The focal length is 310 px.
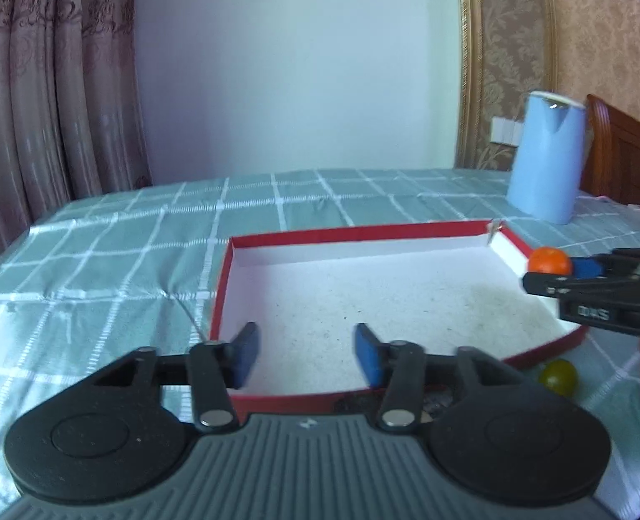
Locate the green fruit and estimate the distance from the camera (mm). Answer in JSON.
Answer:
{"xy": [559, 376], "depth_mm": 157}

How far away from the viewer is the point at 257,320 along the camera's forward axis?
24.8cm

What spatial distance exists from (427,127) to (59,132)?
124.1cm

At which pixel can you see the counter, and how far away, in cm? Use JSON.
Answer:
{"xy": [107, 256], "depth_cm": 32.8}

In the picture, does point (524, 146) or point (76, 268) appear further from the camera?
point (524, 146)

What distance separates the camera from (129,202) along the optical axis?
19.17 inches

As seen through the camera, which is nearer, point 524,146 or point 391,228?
point 391,228

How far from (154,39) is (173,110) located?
1.061ft

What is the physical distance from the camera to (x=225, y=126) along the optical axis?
41.45 inches

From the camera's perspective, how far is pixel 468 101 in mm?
842

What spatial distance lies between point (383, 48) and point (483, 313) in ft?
3.261

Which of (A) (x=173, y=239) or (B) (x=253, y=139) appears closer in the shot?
(A) (x=173, y=239)

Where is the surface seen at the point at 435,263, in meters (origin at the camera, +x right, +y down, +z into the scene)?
(0.126, 0.005, 0.322)

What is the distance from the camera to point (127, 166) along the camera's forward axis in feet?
3.417

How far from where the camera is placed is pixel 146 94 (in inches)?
38.25

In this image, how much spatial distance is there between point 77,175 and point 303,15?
92.2cm

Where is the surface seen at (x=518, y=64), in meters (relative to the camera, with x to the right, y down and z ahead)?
(0.700, -0.667, 0.754)

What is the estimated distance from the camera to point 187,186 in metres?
0.555

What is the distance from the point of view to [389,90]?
0.956 meters
